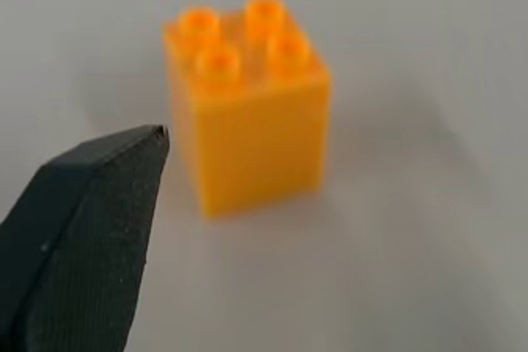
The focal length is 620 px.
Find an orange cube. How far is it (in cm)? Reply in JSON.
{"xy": [247, 74], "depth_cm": 14.7}
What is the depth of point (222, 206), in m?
0.16
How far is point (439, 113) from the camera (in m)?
0.19
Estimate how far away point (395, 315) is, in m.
0.14
